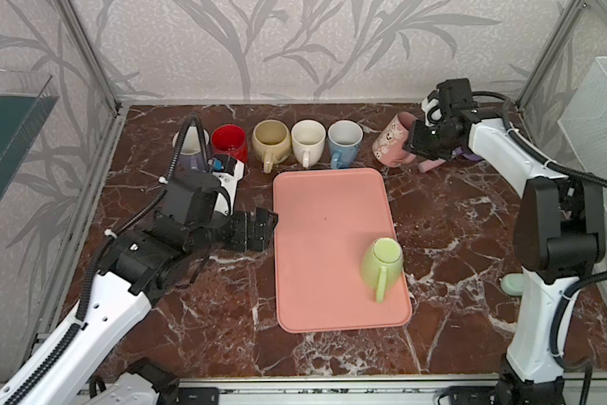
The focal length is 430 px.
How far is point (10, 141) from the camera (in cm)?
66.8
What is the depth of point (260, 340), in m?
0.83
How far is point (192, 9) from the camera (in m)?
1.05
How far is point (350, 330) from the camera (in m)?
0.84
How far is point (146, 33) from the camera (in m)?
1.10
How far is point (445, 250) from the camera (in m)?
0.96
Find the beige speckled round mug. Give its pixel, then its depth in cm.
(268, 138), 110.6 cm
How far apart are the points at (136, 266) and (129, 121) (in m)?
0.80
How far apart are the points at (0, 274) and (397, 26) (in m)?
1.02
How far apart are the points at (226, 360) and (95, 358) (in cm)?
40.7
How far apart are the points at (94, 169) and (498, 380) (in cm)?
102.8
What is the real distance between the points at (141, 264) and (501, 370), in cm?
59.5
